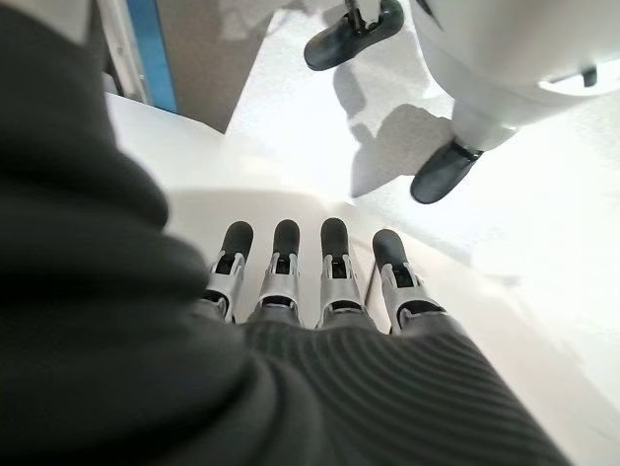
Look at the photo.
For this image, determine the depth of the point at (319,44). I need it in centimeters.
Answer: 52.4 cm
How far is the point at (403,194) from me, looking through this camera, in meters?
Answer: 0.563 m
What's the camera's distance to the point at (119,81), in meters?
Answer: 0.401 m
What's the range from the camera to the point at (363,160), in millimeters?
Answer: 571 mm
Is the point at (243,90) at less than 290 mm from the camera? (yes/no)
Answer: No
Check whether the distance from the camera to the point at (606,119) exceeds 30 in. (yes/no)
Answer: No
